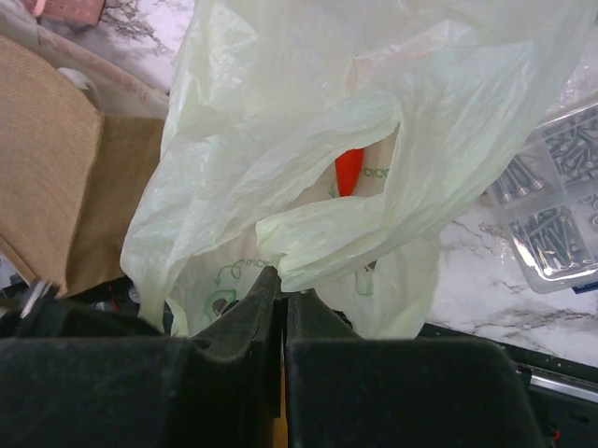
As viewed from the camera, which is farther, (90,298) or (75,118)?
(90,298)

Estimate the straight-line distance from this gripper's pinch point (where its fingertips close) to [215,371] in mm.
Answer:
106

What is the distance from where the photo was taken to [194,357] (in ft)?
0.124

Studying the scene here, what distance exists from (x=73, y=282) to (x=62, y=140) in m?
0.173

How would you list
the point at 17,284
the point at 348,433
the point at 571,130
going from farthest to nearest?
the point at 17,284, the point at 571,130, the point at 348,433

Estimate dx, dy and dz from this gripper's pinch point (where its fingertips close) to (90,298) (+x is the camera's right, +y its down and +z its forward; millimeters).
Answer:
(-322, 93, 416)

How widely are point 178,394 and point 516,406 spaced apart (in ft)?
0.097

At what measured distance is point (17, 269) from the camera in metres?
0.448

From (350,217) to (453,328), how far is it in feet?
1.021

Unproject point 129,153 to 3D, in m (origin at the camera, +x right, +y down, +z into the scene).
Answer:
(-0.188, -0.079, 0.398)

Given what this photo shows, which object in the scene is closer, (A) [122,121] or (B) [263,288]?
(B) [263,288]

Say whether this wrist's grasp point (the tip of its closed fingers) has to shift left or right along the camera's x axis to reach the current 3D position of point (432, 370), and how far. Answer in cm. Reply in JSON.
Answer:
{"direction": "right", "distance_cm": 1.7}

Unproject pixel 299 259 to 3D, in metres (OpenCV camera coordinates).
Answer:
(-0.001, 0.012, 0.126)

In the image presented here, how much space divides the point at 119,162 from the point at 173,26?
18.7 cm

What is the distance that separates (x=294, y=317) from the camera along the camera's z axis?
0.089 meters

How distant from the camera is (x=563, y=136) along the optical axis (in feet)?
1.000

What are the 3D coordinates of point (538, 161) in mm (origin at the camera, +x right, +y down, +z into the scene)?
(206, -56, 316)

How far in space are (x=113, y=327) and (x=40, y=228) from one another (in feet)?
1.096

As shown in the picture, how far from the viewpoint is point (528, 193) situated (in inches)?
12.76

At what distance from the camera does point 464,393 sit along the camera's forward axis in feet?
0.100

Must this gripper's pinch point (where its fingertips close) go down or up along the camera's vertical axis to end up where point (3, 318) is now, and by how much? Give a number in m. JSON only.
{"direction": "down", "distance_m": 0.023}

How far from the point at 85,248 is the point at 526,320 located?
0.489 m

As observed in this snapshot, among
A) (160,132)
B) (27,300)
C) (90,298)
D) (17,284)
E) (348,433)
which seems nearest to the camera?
(348,433)

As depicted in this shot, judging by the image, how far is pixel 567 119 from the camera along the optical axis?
302 millimetres

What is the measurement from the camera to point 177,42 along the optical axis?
0.447 meters

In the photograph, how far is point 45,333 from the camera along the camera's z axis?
0.536ft

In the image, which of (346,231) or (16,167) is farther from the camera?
(16,167)
